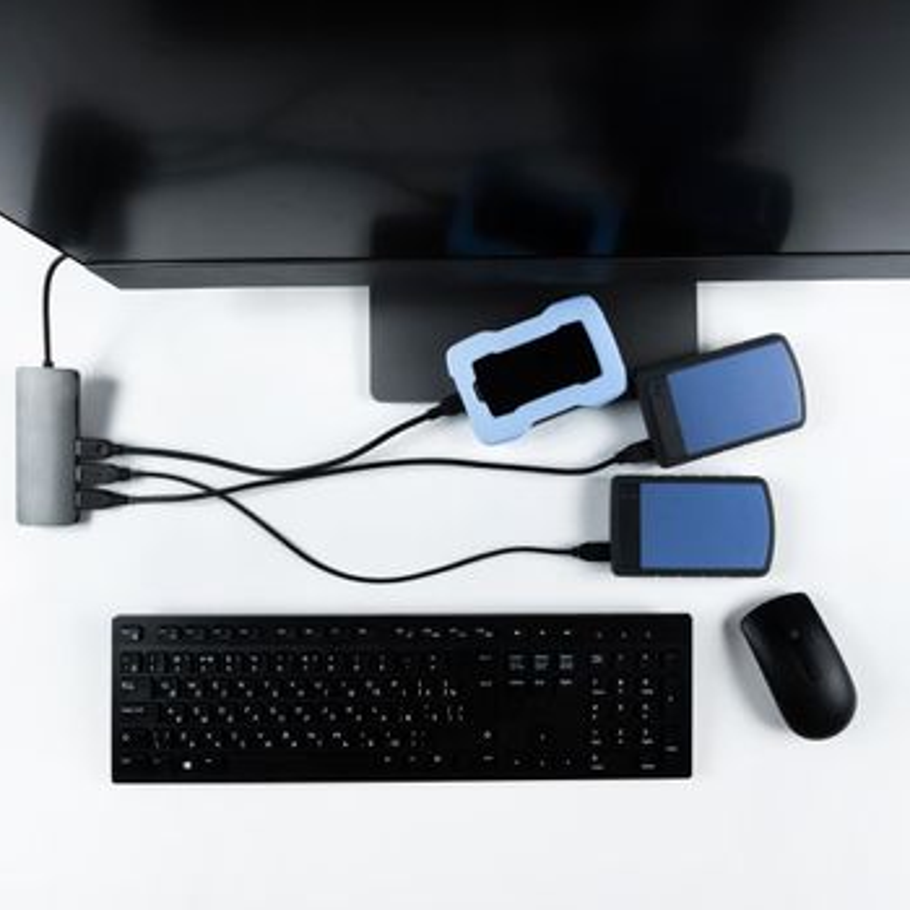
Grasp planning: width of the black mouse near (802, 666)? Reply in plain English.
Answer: It's about 57 mm across.
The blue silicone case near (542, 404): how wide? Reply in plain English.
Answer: About 72 mm across.
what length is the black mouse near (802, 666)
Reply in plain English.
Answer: I'd put the black mouse near (802, 666) at 111 mm.
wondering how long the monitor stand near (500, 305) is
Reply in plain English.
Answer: It measures roughly 250 mm.
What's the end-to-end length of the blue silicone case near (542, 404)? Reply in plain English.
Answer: That's around 122 mm.
